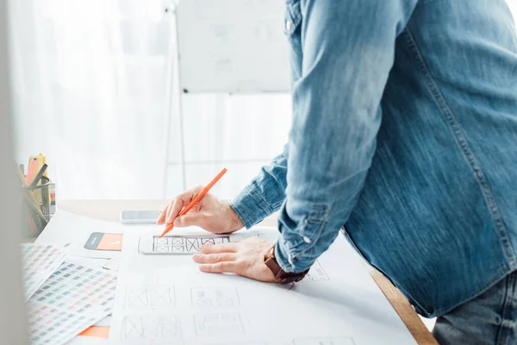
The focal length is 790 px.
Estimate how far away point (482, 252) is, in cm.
149.6
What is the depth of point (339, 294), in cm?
164.5
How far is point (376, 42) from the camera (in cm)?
138.4
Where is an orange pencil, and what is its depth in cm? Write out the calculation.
Pixel: (196, 199)
Edge pixels: (159, 237), (226, 168)
Apparent span = √((226 - 159)² + (237 - 168)²) = 96 px
Actual span ≈ 23.0 cm
Distance = focal length · actual span / apparent span = 790 · 23.0 / 96 = 189.3 cm
